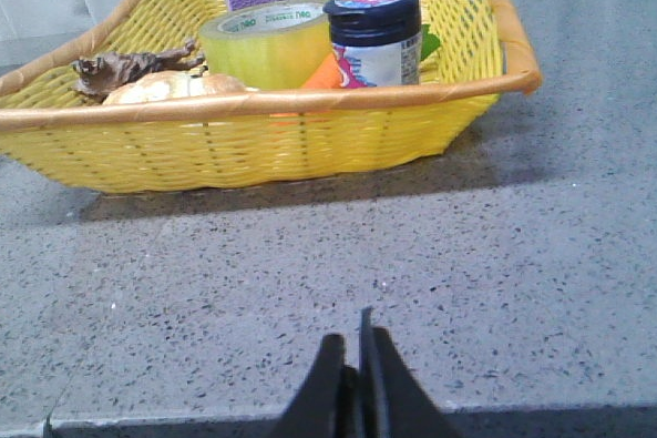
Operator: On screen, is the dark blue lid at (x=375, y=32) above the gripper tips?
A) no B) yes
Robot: B
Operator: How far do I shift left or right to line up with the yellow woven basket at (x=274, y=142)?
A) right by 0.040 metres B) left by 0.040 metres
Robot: B
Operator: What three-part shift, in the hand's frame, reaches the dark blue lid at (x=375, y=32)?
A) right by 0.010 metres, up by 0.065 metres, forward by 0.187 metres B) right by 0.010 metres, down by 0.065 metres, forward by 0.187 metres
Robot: A
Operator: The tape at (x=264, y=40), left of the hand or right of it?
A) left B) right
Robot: A
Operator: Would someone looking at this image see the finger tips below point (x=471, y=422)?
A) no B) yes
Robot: A
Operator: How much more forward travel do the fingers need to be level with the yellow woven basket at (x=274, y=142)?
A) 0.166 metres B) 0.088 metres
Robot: A
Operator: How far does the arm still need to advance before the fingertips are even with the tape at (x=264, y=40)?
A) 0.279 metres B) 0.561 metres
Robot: A
